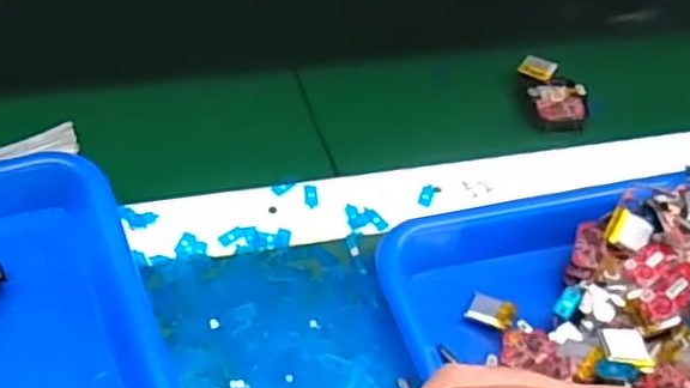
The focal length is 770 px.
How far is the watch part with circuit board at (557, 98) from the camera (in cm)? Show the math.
Endpoints: (548, 59), (549, 132)
Real span ≈ 4.7 cm
Span in pixels = √((549 - 548)² + (132 - 59)²) = 73 px
Depth = focal length × real span / span in pixels = 770 × 4.7 / 73 = 49.6 cm
